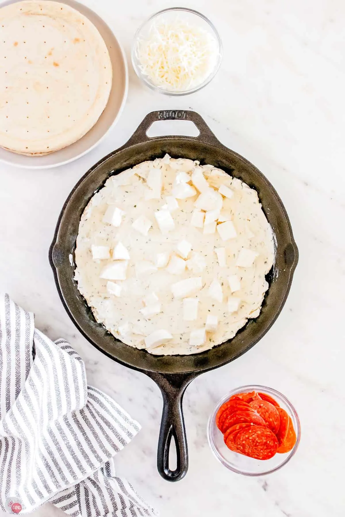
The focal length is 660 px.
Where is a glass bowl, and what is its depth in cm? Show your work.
Pixel: (241, 459)
Opposite edges: (224, 465), (288, 400)
Span in the image = √((288 − 224)² + (465 − 400)²) = 91 px
Real span ≈ 10.4 cm
Distance = focal length × real span ÷ span in the image = 660 × 10.4 ÷ 91 = 75.4 cm
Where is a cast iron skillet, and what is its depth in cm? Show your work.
Pixel: (137, 358)
Opposite edges: (173, 109), (173, 479)
Span in the image = 479 − 109 = 370 px
Real span ≈ 40.1 cm
Distance = focal length × real span ÷ span in the image = 660 × 40.1 ÷ 370 = 71.5 cm
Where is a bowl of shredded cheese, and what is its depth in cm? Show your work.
Pixel: (176, 51)
Opposite edges: (133, 64), (220, 39)
Span in the image = √((220 − 133)² + (64 − 39)²) = 91 px
Real span ≈ 9.8 cm
Distance = focal length × real span ÷ span in the image = 660 × 9.8 ÷ 91 = 71.1 cm
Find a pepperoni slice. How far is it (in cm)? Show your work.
Pixel: (242, 419)
Opposite edges: (224, 422), (262, 418)
Span in the image = √((262 − 224)² + (422 − 418)²) = 38 px
Real span ≈ 4.2 cm
Distance = focal length × real span ÷ span in the image = 660 × 4.2 ÷ 38 = 72.9 cm
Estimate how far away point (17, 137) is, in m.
0.714
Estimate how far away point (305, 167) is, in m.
0.765
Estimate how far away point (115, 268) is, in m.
0.712
